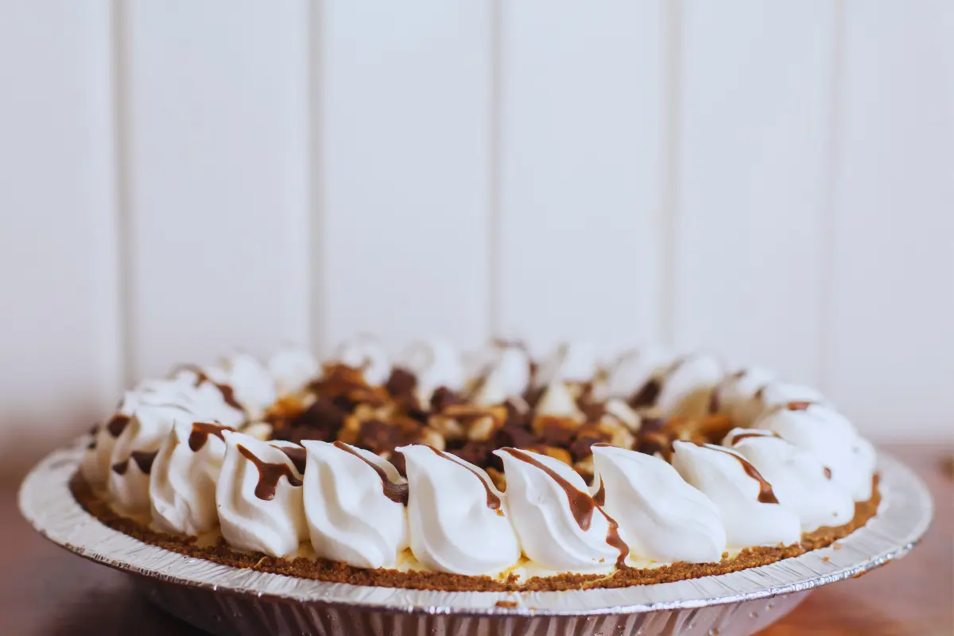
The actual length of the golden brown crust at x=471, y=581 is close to 21.5 cm.
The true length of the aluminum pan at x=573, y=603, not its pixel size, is 24.3 cm.
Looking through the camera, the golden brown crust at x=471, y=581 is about 35.8 cm away.
